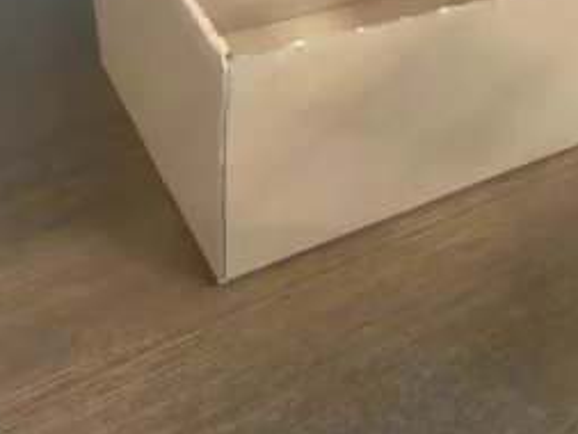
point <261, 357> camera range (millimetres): 253
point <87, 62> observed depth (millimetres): 340
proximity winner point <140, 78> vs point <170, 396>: point <170, 396>
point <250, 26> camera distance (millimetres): 360
